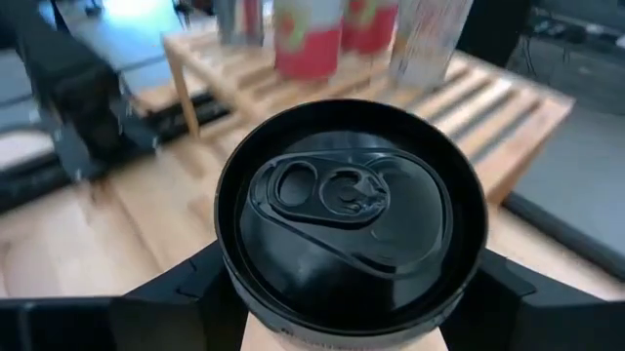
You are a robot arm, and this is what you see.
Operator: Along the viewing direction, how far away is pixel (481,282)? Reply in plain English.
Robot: Pixel (481,282) sits 0.07m from the camera.
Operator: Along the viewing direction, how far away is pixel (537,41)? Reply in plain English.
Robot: Pixel (537,41) sits 2.28m from the camera.
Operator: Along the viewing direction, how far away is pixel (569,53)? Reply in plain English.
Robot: Pixel (569,53) sits 2.29m from the camera.
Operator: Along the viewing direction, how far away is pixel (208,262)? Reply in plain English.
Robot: Pixel (208,262) sits 0.07m from the camera.
